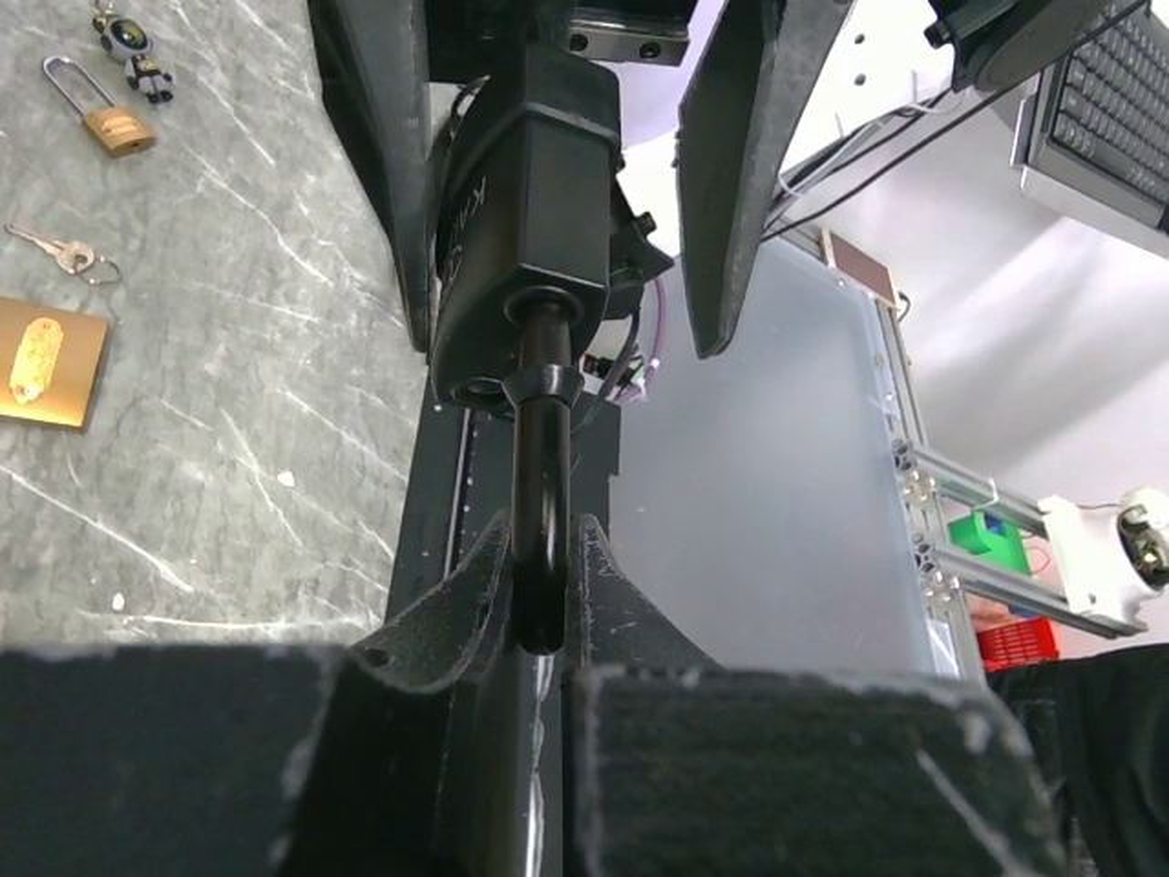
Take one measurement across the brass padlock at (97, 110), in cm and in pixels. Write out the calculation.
Real size: about 8.1 cm
Opposite edges: (46, 59), (138, 151)
Size in the image = sqrt((138 - 46)^2 + (151 - 59)^2) = 130 px
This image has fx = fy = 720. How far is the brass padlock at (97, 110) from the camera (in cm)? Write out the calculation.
Depth = focal length * real size / size in the image = 720 * 8.1 / 130 = 44.9 cm
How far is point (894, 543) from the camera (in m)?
0.732
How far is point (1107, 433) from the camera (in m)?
1.343
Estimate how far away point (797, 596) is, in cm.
61.6
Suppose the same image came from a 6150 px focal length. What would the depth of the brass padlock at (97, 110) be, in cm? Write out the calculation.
Depth = focal length * real size / size in the image = 6150 * 8.1 / 130 = 383.2 cm
